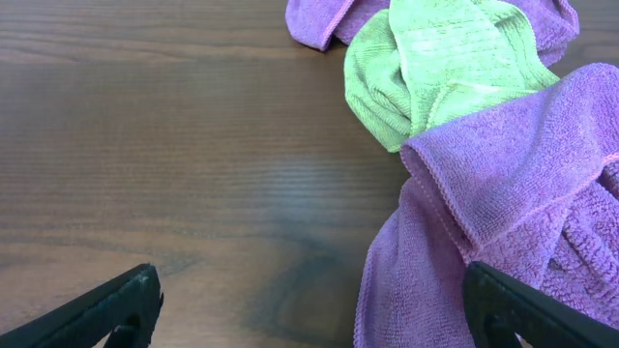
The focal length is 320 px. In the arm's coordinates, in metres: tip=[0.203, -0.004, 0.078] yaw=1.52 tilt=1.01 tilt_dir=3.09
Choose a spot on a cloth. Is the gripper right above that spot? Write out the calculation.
Cloth: at (441, 61)
Going straight down, the gripper lands at: (305, 326)
Error right in the picture ≈ 0.092 m
Error up in the picture ≈ 0.159 m
Picture right, in the arm's axes = (cos(yaw), sin(yaw)) = (cos(1.52), sin(1.52)) = (0.051, 0.999)
Picture up, in the arm's axes = (-sin(yaw), cos(yaw)) = (-0.999, 0.051)
Move = error right · picture right + error up · picture up = 0.092 · (0.051, 0.999) + 0.159 · (-0.999, 0.051) = (-0.154, 0.100) m
Target = tip + move = (0.203, -0.004) + (-0.154, 0.100) = (0.049, 0.096) m
Distance to move = √((-0.154)² + 0.100²) = 0.184 m
Lined up (within 0.02 m)? 0.184 ≥ 0.02, so no
